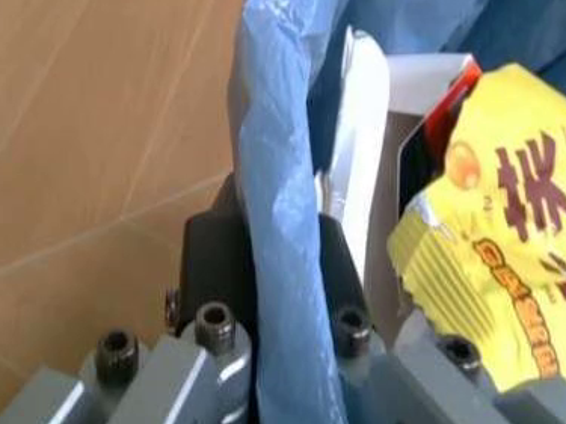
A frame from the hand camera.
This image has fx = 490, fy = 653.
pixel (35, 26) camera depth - 54.9cm
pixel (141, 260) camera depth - 47.5cm
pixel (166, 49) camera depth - 58.7cm
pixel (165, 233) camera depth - 49.3cm
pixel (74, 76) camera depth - 53.6cm
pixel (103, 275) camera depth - 45.8cm
